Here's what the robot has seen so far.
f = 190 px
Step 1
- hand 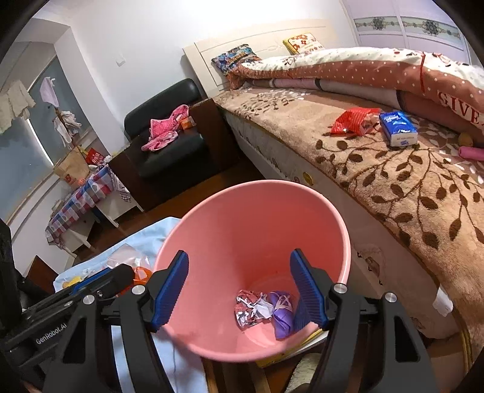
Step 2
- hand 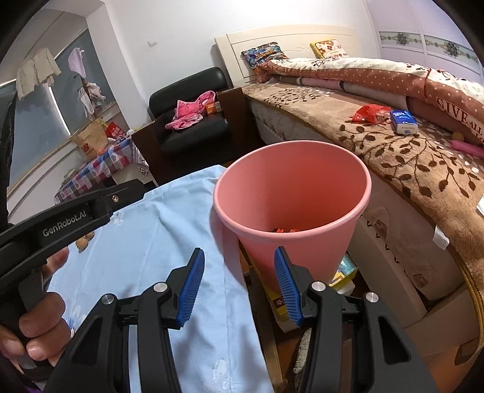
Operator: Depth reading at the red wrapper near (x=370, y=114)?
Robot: 12.1 inches
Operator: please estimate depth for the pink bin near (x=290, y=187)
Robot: 13.8 inches
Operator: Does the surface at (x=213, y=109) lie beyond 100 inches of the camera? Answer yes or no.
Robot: no
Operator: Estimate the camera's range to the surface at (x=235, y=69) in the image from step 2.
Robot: 57.3 inches
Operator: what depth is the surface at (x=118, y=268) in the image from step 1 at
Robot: 4.6 inches
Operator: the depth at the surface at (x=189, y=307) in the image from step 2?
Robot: 3.1 inches
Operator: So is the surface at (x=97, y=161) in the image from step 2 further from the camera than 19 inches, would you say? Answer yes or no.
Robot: yes
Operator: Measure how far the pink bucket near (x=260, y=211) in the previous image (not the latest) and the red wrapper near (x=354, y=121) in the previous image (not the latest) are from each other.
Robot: 9.1 inches
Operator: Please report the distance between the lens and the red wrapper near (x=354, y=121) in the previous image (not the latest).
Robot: 10.1 inches
